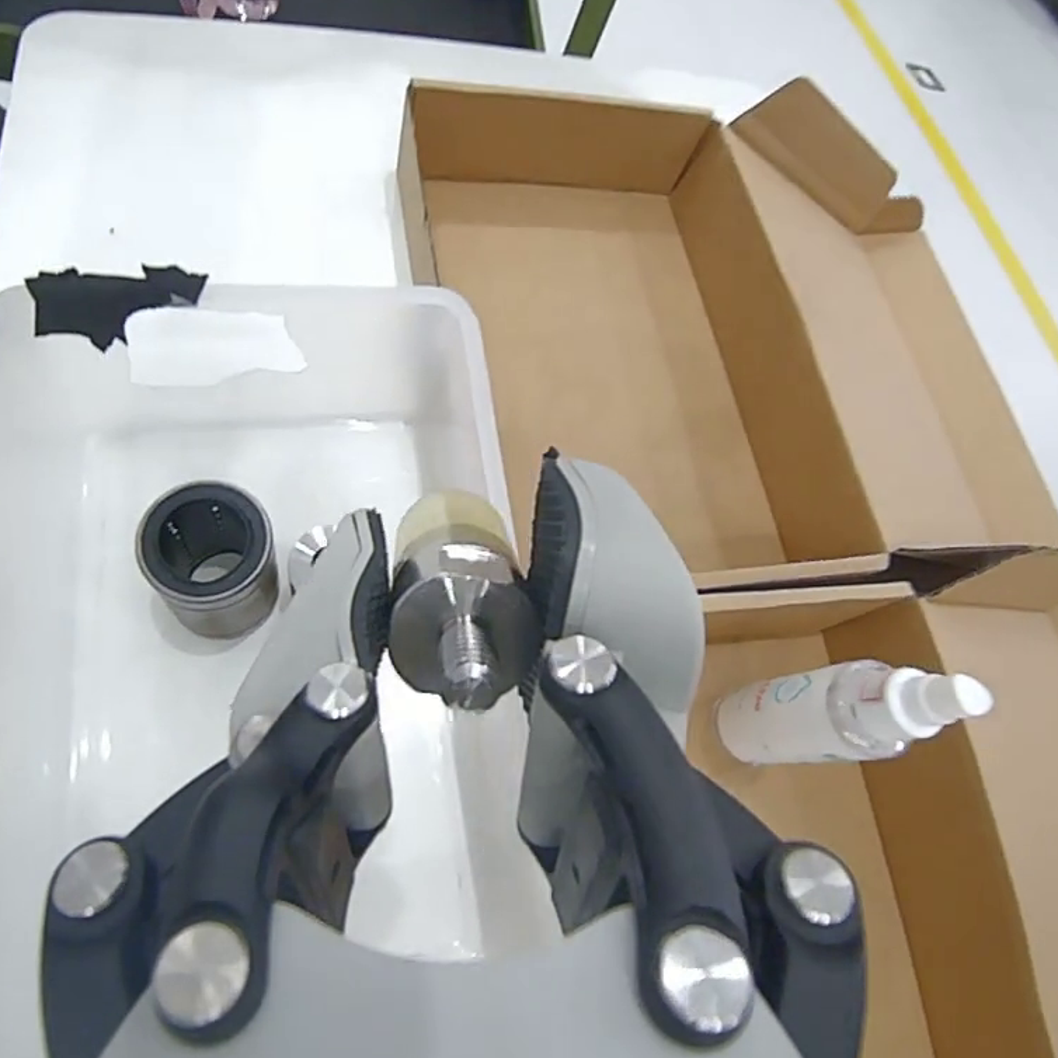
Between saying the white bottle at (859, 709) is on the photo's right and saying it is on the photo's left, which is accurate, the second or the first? the first
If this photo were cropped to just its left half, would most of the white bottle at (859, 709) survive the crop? no
